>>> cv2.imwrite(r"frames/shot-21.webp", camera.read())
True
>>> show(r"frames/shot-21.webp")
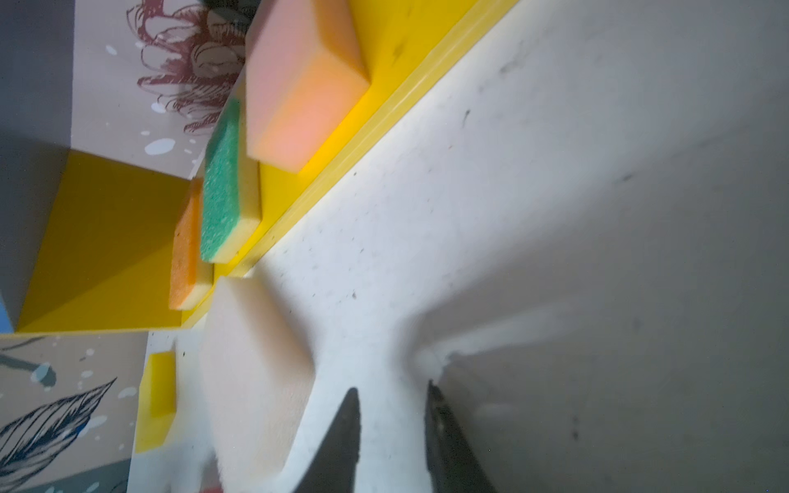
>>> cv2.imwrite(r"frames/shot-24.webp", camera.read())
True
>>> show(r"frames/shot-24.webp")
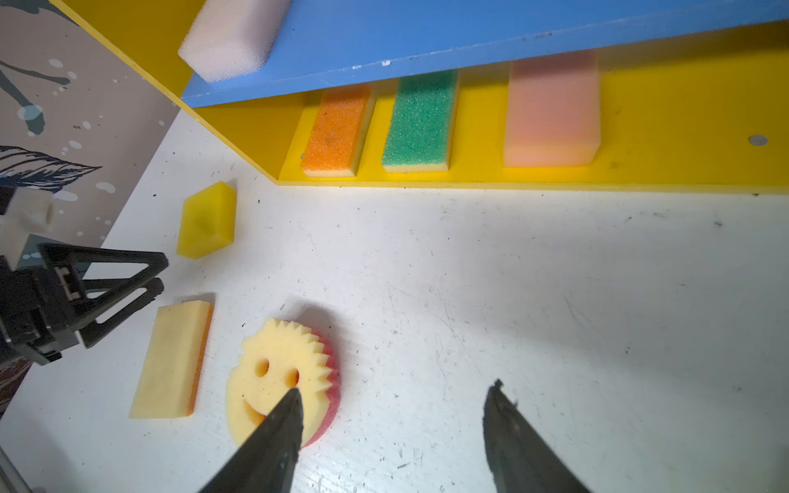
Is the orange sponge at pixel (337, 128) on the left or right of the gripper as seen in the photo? left
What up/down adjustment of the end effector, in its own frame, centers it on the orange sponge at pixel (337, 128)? up by 2.1 in
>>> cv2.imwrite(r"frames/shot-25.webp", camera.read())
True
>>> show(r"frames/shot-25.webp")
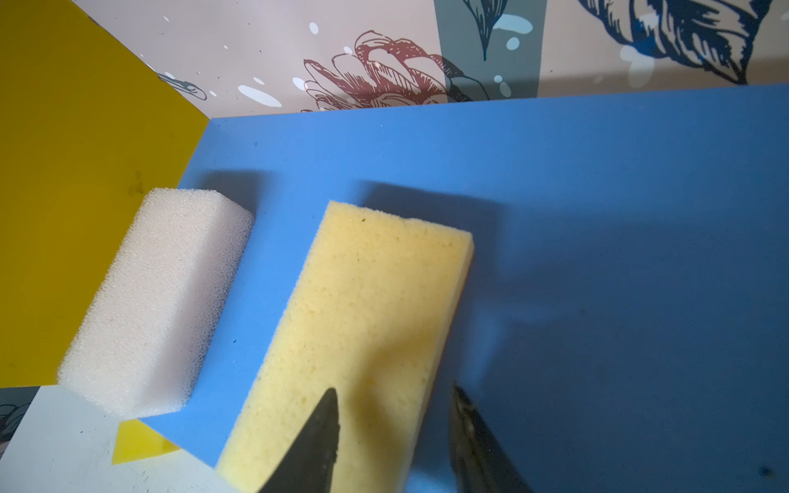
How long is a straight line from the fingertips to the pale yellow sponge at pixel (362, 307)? 1.3 in
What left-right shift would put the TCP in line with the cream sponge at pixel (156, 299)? left by 4.8 in
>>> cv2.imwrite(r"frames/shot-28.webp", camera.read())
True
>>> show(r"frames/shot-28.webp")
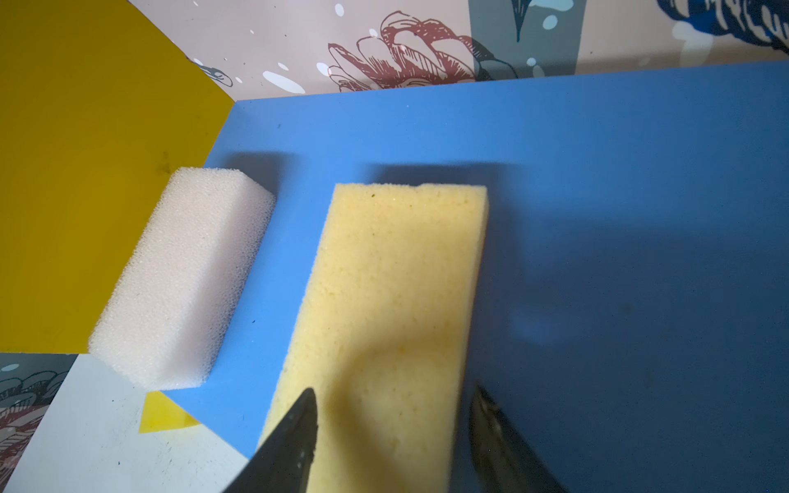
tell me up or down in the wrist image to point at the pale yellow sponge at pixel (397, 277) up
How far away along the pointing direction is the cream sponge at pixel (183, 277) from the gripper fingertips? 2.4 in
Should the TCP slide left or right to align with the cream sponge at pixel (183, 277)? left
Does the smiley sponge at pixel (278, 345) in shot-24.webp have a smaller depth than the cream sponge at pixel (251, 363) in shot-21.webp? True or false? false
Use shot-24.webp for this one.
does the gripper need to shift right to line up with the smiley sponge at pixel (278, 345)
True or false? false
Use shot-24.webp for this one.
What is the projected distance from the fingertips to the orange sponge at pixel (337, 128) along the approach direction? 11.6 in
